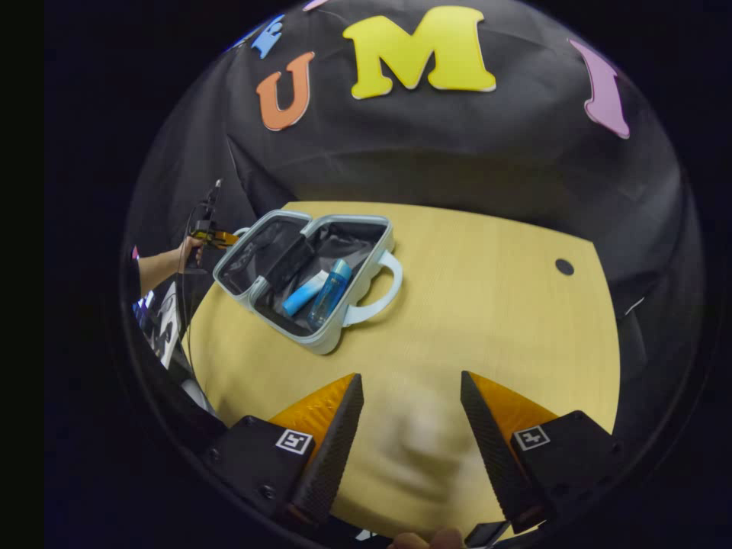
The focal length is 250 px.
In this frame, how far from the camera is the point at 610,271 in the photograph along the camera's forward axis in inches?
16.81

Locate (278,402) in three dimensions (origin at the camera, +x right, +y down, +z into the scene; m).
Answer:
(-0.157, 0.235, 0.334)

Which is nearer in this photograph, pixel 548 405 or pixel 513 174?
pixel 548 405

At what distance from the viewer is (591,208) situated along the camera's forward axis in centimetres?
35.2

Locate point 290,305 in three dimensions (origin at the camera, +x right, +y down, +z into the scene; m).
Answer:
(-0.141, 0.062, 0.428)

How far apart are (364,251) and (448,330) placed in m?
0.26

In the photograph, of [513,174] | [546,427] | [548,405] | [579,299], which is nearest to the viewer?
[546,427]

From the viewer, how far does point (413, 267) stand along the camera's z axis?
1.511 feet

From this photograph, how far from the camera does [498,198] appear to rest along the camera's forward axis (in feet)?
1.58

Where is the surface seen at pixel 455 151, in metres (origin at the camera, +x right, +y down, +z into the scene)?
(0.182, -0.310, 0.441)

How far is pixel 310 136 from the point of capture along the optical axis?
0.53 m

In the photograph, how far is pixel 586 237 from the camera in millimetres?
411

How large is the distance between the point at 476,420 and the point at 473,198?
553mm

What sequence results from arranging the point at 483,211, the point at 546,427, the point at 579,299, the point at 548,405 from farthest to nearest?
the point at 483,211 → the point at 579,299 → the point at 548,405 → the point at 546,427

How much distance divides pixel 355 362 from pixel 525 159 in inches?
21.56

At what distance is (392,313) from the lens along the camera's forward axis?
0.40 metres

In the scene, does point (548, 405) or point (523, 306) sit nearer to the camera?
point (548, 405)

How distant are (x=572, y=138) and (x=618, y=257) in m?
0.40

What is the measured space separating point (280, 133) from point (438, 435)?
2.769ft

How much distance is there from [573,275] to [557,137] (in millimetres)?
325

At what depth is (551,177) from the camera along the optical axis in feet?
1.19

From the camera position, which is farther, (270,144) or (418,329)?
(270,144)

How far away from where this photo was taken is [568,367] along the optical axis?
0.769 ft
